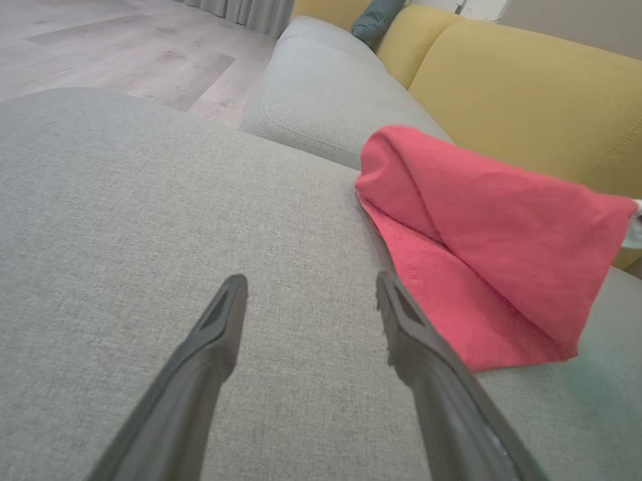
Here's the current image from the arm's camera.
**Quick check: how far is the point at [138, 375] from the point at [580, 248] (centimetres)?**
About 29.1 cm.

**Quick check: how far is the point at [263, 177] from the point at [412, 326] (centimetres)?**
About 27.0 cm.

**Quick check: how far is the point at [162, 161] from the point at [49, 422] (centimetres)?**
About 22.1 cm.

**the depth at the point at [49, 422] (centimetres)?**
About 12.6 cm.

